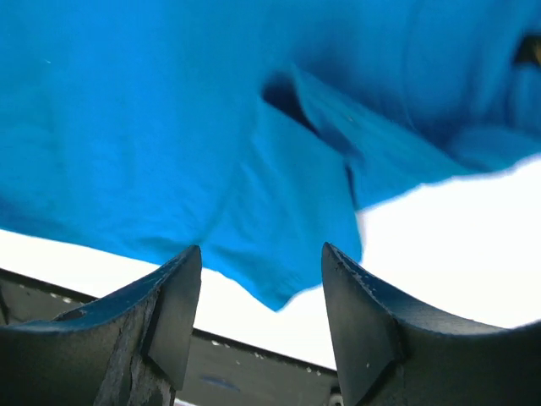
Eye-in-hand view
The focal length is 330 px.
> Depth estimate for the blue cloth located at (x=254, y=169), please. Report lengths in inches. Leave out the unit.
9.8
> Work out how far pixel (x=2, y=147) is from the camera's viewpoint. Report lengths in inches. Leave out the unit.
12.0
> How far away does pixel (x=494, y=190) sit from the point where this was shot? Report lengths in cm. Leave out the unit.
21.6
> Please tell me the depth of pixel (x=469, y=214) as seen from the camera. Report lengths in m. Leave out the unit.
0.227
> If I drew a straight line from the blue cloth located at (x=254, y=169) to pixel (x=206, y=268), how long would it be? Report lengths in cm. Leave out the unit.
11.6
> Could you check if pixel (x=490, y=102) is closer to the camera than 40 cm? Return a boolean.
True
